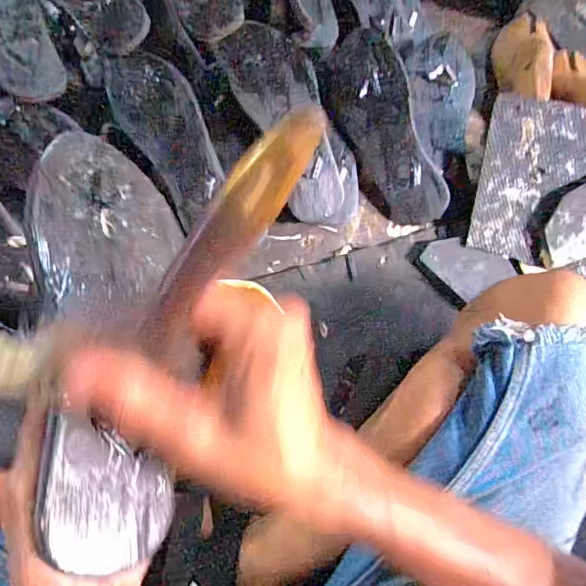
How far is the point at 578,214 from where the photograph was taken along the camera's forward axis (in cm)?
54.1

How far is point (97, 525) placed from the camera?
0.757 ft

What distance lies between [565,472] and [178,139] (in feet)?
1.694

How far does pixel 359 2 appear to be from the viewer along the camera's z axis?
0.625 m

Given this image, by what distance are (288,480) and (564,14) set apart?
2.645 feet

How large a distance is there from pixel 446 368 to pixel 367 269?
19.3 cm

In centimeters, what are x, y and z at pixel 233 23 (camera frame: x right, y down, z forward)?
(-7.0, -31.8, 54.8)

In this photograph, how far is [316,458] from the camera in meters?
0.233

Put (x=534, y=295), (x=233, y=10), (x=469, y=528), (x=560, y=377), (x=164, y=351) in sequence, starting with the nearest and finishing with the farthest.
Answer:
(x=164, y=351) < (x=469, y=528) < (x=560, y=377) < (x=534, y=295) < (x=233, y=10)

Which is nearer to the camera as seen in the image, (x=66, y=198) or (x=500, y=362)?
(x=66, y=198)

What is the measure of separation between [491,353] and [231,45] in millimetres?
449

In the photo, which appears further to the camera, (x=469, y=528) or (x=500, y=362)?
(x=500, y=362)

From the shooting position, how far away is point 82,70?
1.907 feet

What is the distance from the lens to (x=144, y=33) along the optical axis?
21.72 inches

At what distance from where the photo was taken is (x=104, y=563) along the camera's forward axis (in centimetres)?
22.9

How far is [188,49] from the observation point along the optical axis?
54.7cm

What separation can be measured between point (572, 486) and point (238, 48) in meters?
0.560

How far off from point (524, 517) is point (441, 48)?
1.854 ft

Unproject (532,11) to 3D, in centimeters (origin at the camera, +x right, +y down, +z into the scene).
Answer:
(36.4, -42.7, 70.7)

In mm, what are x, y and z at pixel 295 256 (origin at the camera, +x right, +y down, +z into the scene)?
(3, -47, 593)

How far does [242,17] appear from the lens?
547mm

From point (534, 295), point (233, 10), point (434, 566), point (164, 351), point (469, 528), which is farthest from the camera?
point (233, 10)

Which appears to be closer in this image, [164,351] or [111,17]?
[164,351]
